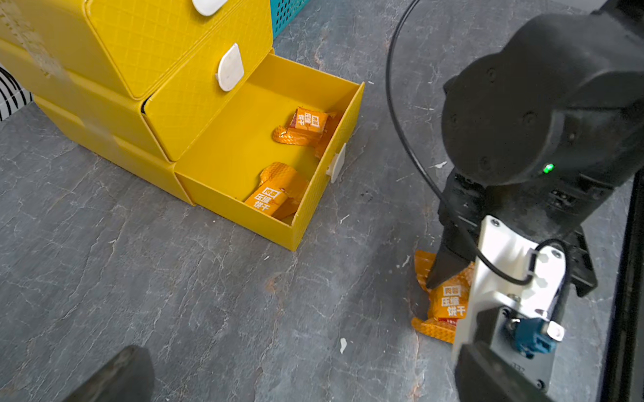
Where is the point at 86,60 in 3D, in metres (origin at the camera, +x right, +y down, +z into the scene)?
(-0.162, -0.090, 0.208)

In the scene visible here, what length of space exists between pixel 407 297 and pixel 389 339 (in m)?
0.04

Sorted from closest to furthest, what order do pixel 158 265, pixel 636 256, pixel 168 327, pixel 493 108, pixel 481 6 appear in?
1. pixel 493 108
2. pixel 168 327
3. pixel 158 265
4. pixel 636 256
5. pixel 481 6

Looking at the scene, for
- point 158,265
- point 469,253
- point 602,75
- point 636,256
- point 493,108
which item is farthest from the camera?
point 636,256

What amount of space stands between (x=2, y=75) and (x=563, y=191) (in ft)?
2.08

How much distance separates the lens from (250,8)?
0.30 m

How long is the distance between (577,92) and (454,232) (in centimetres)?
13.9

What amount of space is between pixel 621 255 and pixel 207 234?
42.8 cm

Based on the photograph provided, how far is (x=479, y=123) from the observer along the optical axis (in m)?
0.16

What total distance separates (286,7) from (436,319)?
0.43m

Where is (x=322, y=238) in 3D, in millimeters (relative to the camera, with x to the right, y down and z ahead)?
(-1, 35, 351)

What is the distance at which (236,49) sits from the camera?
0.30m

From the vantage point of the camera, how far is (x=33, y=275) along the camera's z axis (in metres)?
0.32

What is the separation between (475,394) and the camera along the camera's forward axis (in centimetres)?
9.6

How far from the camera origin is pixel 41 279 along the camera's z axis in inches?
12.59

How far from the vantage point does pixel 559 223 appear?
21.5cm

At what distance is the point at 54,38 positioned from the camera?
203 millimetres

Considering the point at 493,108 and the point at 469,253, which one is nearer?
the point at 493,108

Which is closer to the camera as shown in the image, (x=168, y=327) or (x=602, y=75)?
(x=602, y=75)

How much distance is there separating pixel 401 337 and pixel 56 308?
1.070ft

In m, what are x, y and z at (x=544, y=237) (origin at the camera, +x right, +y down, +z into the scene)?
(0.140, 0.020, 0.220)

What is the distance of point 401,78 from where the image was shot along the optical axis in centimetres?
46.7

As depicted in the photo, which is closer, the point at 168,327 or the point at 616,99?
the point at 616,99
